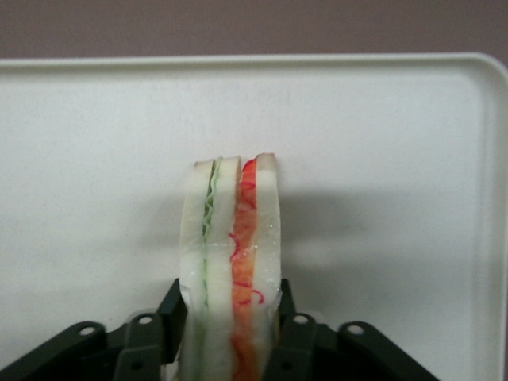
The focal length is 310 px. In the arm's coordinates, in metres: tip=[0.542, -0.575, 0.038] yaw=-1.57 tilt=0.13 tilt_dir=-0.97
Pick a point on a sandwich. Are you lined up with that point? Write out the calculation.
Sandwich: at (230, 262)
Where the gripper would land: (233, 293)
Gap right in the picture ≈ -0.002 m
Gap up in the picture ≈ 0.024 m
Picture right, in the arm's axes = (cos(yaw), sin(yaw)) = (cos(-1.57), sin(-1.57)) = (0.001, -1.000)
Picture up, in the arm's axes = (-sin(yaw), cos(yaw)) = (1.000, 0.001)
Move = gap right × picture right + gap up × picture up = -0.002 × (0.001, -1.000) + 0.024 × (1.000, 0.001) = (0.024, 0.002) m
Target = tip + move = (0.542, -0.575) + (0.024, 0.002) = (0.566, -0.573) m
Distance to move = √(0.024² + 0.002²) = 0.024 m
Lined up (within 0.02 m)? 0.024 ≥ 0.02, so no
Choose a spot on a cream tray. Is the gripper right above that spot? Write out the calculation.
Cream tray: at (381, 158)
Where the gripper would land: (233, 293)
Gap right in the picture ≈ 0.100 m
Gap up in the picture ≈ 0.071 m
Picture right, in the arm's axes = (cos(yaw), sin(yaw)) = (cos(-1.57), sin(-1.57)) = (0.001, -1.000)
Picture up, in the arm's axes = (-sin(yaw), cos(yaw)) = (1.000, 0.001)
Move = gap right × picture right + gap up × picture up = 0.100 × (0.001, -1.000) + 0.071 × (1.000, 0.001) = (0.071, -0.100) m
Target = tip + move = (0.542, -0.575) + (0.071, -0.100) = (0.613, -0.675) m
Distance to move = √(0.071² + (-0.100)²) = 0.123 m
Lined up (within 0.02 m)? 0.123 ≥ 0.02, so no
